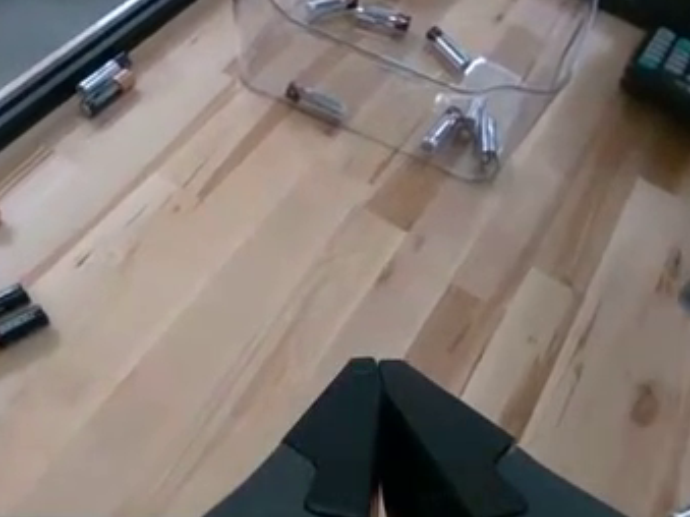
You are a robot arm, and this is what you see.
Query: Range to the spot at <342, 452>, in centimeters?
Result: Around 7.1 cm.
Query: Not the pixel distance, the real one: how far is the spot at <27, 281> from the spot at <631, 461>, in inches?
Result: Around 15.8 in, point to point.
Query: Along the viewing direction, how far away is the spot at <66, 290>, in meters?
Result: Its depth is about 0.416 m.
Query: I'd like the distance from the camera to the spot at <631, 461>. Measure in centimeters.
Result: It's 41.8 cm away.
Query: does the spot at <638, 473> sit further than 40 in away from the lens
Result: no
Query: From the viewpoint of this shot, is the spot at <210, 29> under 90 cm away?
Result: yes
